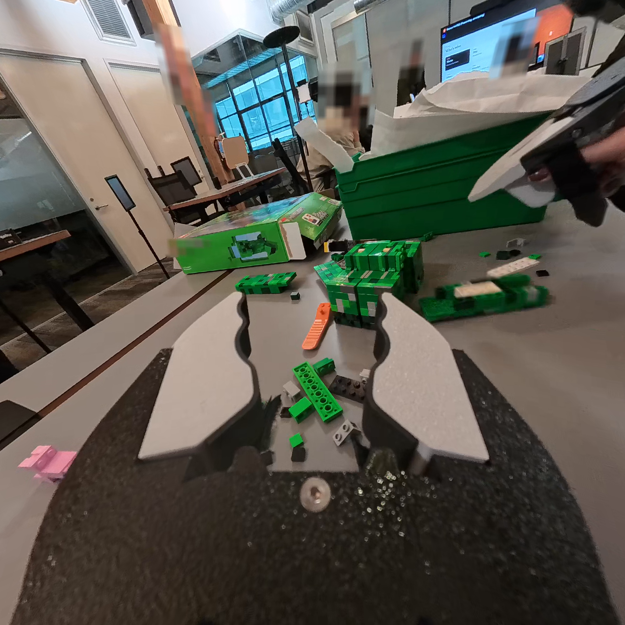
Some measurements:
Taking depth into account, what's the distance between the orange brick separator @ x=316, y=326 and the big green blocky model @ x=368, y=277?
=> 75 mm.
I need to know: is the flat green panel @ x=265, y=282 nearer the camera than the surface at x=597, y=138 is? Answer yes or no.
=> No.
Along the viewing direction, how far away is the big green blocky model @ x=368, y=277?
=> 251 mm.
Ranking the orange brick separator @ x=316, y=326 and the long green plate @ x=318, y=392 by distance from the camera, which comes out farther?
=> The orange brick separator.
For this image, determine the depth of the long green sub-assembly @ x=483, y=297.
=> 228 mm.
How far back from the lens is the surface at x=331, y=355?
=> 245 mm.
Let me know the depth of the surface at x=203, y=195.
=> 2680 mm.
